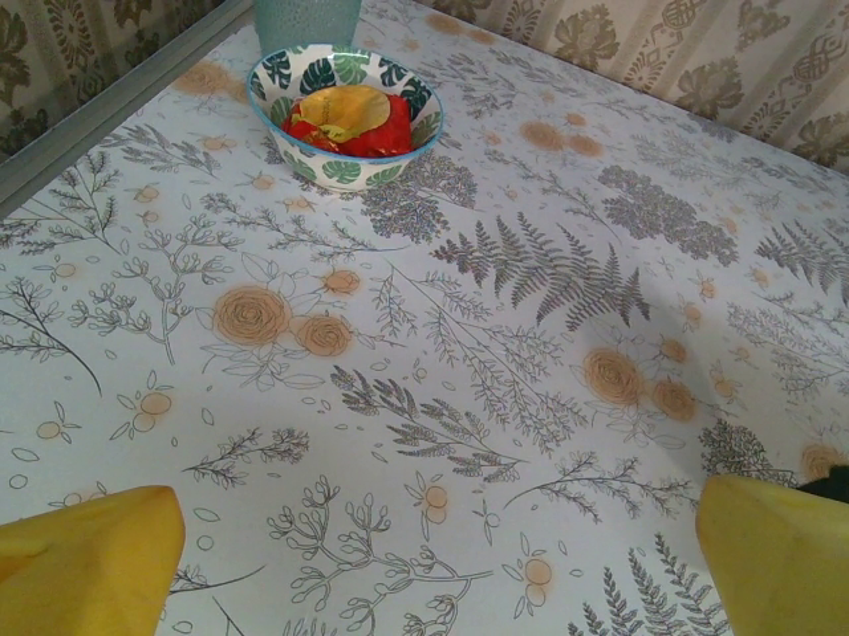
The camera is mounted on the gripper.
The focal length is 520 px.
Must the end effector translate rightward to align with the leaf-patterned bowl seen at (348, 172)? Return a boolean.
False
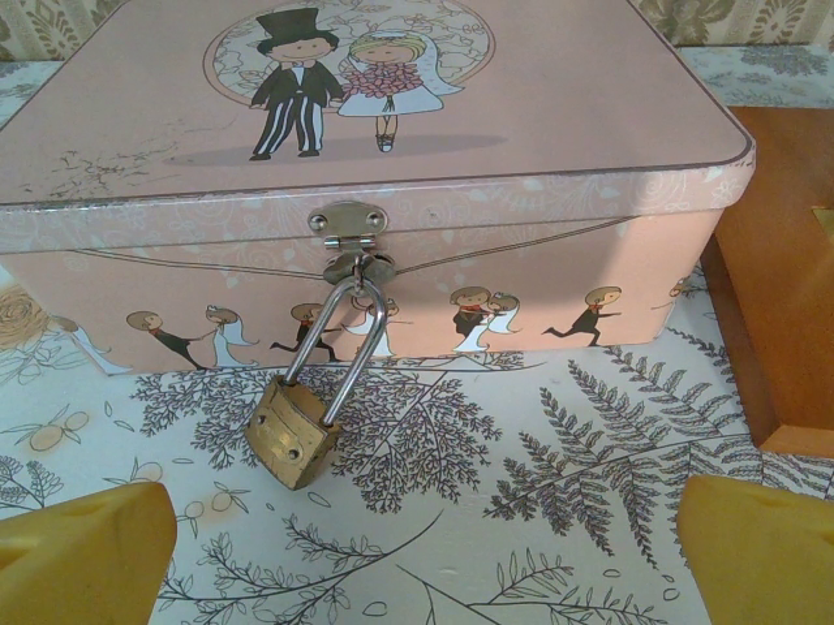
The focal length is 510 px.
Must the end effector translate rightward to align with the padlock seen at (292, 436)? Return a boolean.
False
